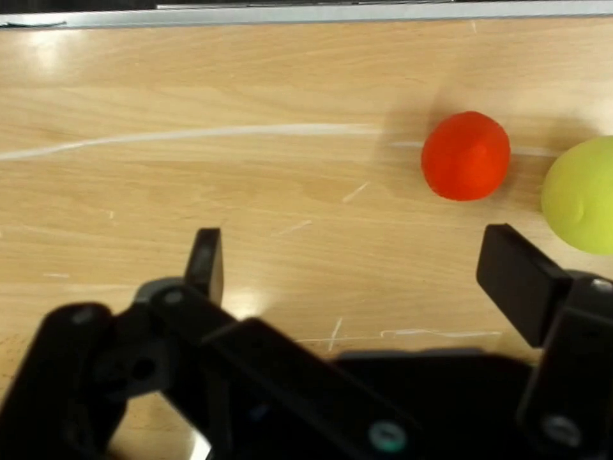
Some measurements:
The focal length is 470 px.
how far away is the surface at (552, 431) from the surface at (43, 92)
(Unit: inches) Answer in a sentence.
The vector from the surface at (43, 92) to the surface at (552, 431) has a length of 11.8 inches.
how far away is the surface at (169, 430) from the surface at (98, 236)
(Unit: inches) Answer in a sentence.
The vector from the surface at (98, 236) to the surface at (169, 430) has a length of 6.5 inches.
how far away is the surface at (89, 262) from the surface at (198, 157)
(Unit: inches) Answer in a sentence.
The vector from the surface at (198, 157) to the surface at (89, 262) has a length of 4.3 inches.
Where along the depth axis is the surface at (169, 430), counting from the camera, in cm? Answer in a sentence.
The surface at (169, 430) sits 36.1 centimetres from the camera.
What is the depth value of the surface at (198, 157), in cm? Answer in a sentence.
The surface at (198, 157) lies at roughly 27.9 centimetres from the camera.
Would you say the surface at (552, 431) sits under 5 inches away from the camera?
yep
